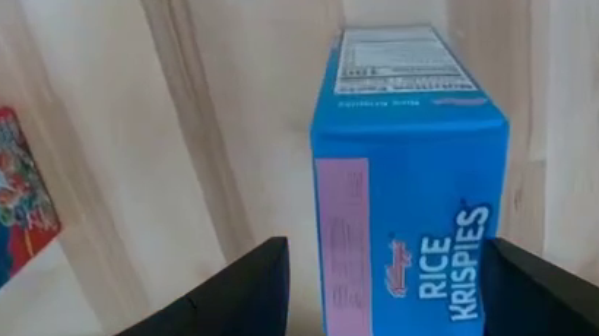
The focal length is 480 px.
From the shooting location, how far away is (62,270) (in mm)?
235

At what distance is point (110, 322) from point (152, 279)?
37mm

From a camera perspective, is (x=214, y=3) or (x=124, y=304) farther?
(x=124, y=304)

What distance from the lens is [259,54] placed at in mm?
186

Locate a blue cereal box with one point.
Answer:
(403, 190)

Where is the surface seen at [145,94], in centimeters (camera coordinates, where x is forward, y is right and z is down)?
(19.6, -6.1, -2.9)

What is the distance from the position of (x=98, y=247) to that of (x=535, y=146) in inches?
7.92

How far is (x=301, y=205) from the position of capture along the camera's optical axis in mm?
210

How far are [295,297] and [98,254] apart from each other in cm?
9.5

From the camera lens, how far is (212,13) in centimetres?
18.1

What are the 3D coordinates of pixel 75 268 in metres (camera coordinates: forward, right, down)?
(0.233, -0.106, 0.048)

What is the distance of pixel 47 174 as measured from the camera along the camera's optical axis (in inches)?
8.53

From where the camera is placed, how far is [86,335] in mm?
252

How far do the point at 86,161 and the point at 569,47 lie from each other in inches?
7.99

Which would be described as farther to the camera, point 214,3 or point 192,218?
point 192,218

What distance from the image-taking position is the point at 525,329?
80 millimetres

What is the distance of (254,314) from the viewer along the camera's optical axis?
0.078m

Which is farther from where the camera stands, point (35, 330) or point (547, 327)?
point (35, 330)
